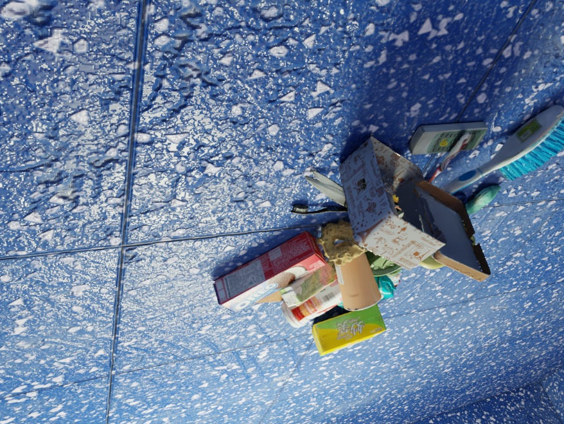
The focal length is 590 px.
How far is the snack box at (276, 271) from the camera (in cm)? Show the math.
Opposite edges: (217, 300), (318, 245)
Actual size across the line of sight ≈ 21.4 cm
Size in the image = sqrt((318 - 217)^2 + (300 - 245)^2) = 115 px
Distance from the camera = focal length * actual size / size in the image = 590 * 21.4 / 115 = 109.8 cm
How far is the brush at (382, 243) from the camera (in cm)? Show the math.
Opposite edges: (317, 241), (443, 243)
Actual size across the line of sight ≈ 23.3 cm
Size in the image = sqrt((443 - 317)^2 + (243 - 241)^2) = 126 px
Distance from the camera = focal length * actual size / size in the image = 590 * 23.3 / 126 = 109.1 cm
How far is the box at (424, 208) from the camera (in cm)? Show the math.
Opposite edges: (341, 163), (485, 279)
Actual size across the line of sight ≈ 29.8 cm
Size in the image = sqrt((485 - 341)^2 + (279 - 163)^2) = 185 px
Distance from the camera = focal length * actual size / size in the image = 590 * 29.8 / 185 = 95.0 cm
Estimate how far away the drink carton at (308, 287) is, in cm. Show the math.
Opposite edges: (283, 300), (334, 269)
Actual size across the line of sight ≈ 11.7 cm
Size in the image = sqrt((334 - 283)^2 + (300 - 269)^2) = 60 px
Distance from the camera = focal length * actual size / size in the image = 590 * 11.7 / 60 = 115.0 cm
